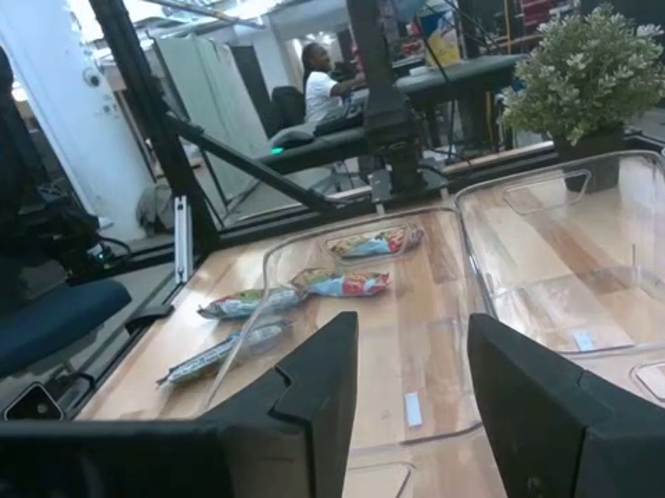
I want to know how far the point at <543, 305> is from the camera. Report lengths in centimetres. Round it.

38

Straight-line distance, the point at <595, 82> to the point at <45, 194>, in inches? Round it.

32

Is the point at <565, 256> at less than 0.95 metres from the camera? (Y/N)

Y

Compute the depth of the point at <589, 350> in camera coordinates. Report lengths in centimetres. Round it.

32

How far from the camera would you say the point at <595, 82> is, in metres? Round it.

0.50

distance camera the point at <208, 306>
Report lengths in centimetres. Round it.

55

